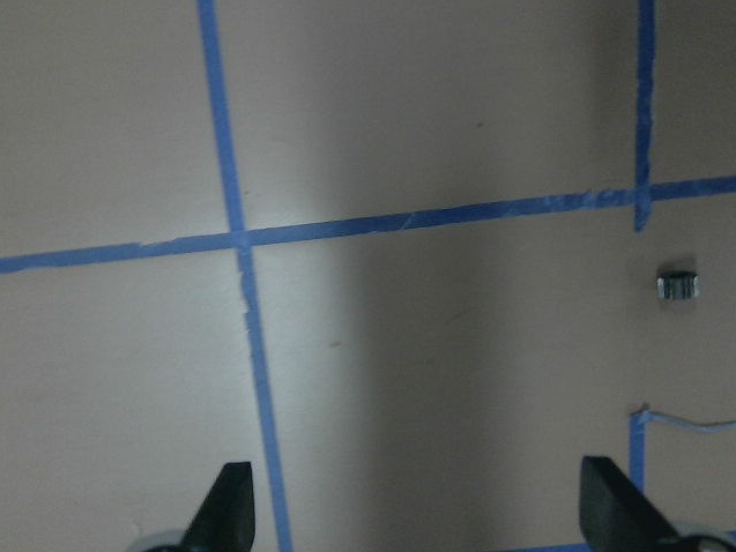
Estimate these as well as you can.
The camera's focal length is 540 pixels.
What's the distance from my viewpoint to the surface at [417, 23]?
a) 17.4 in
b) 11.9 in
b
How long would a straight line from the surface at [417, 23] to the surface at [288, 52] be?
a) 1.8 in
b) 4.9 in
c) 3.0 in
c
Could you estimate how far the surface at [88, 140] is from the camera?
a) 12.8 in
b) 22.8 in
a
